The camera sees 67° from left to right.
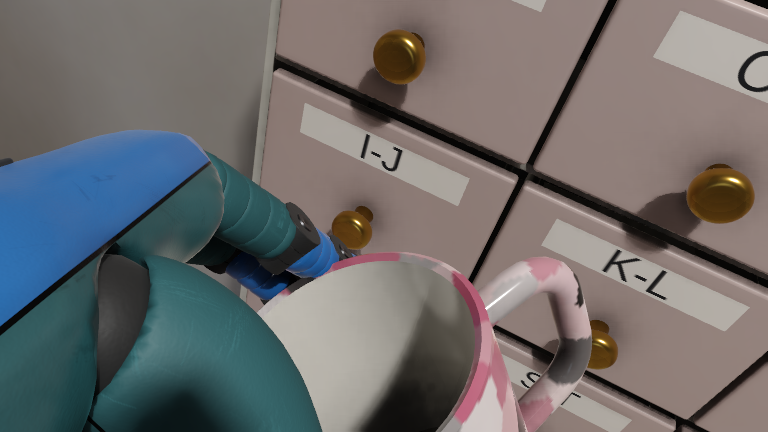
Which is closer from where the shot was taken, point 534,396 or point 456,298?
point 456,298

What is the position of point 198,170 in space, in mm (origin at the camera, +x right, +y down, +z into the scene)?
(-38, -9, 120)

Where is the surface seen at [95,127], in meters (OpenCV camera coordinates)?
(-0.308, -0.094, 0.622)

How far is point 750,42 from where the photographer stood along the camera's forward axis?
199 mm

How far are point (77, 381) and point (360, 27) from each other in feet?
0.704

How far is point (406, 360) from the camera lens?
207mm

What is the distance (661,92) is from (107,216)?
0.667ft

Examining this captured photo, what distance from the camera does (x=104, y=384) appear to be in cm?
7.7

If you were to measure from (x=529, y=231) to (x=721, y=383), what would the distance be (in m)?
0.120

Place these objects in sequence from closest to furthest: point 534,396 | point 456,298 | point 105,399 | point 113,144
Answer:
point 105,399, point 113,144, point 456,298, point 534,396

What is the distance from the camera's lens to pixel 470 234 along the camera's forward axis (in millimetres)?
295

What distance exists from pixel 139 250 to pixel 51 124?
659 mm

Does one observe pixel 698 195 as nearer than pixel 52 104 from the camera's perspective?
Yes

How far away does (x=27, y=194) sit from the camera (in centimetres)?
7.6

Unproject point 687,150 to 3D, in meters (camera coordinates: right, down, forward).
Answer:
(0.119, -0.026, 0.228)

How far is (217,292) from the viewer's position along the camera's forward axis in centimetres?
8.8

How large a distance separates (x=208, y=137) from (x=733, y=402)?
468mm

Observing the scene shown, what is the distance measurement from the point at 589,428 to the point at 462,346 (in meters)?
0.197

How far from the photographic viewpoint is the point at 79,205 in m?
0.082

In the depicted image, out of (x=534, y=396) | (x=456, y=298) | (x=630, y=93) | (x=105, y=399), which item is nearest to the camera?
(x=105, y=399)

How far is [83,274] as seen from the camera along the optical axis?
0.241 ft

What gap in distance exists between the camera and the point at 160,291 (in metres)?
0.081
